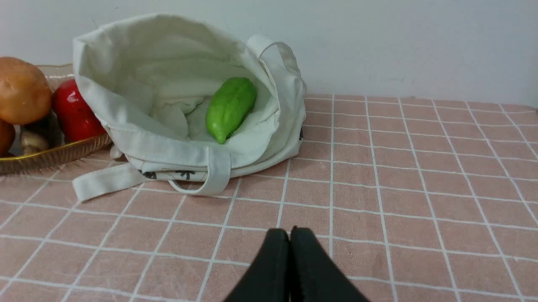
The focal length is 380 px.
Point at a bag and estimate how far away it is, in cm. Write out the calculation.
Pixel: (125, 122)
Opposite edges: (92, 109), (303, 98)
Size in pixels = sqrt((303 - 92)^2 + (109 - 98)^2) = 211 px
True size ≈ 21.3 cm
Depth = focal length * true size / size in pixels = 380 * 21.3 / 211 = 38.4 cm
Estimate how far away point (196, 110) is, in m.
0.50
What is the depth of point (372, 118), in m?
0.52
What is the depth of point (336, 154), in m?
0.44
